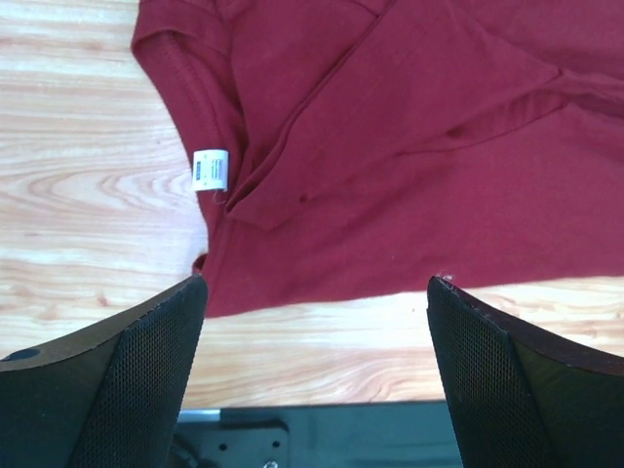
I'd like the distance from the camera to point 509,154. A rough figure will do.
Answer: About 26 cm
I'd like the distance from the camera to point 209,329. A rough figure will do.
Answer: About 27 cm
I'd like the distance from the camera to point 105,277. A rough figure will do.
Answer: About 26 cm
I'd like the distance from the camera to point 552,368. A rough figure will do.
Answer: About 7 cm
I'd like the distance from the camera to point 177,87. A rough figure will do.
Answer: About 23 cm
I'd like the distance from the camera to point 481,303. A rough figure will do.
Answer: About 11 cm
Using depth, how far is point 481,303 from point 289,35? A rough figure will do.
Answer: About 20 cm
